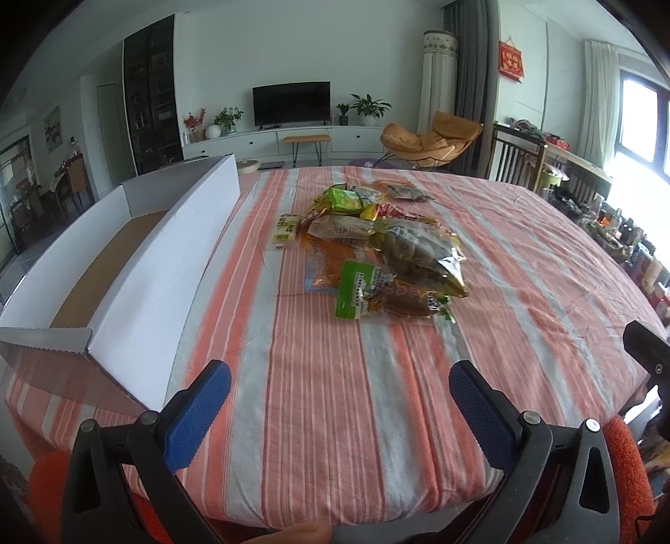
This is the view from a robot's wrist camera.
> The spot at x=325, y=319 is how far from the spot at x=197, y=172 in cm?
Approx. 43.6 centimeters
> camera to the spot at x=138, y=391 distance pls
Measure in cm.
Approx. 14.4 centimeters
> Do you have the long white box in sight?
Yes
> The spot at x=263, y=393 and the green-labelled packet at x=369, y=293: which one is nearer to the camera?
The spot at x=263, y=393
